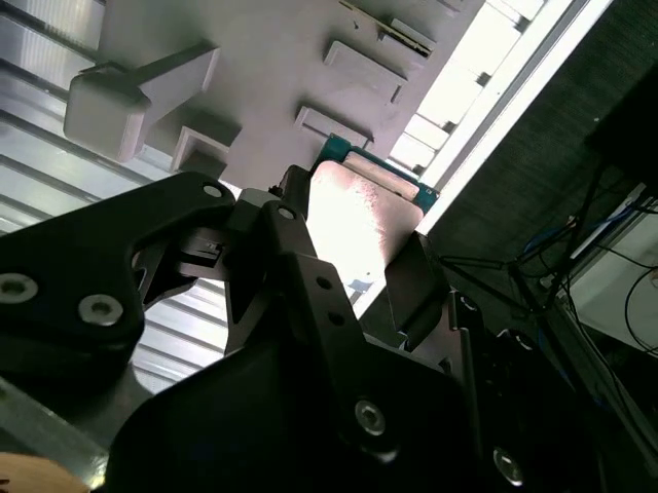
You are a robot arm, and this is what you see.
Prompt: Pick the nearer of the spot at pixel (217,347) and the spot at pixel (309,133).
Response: spot at pixel (309,133)

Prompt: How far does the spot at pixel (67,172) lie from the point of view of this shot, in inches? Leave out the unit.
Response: 13.3

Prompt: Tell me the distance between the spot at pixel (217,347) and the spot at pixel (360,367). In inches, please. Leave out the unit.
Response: 16.0

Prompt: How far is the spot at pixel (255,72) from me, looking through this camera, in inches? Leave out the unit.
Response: 11.2

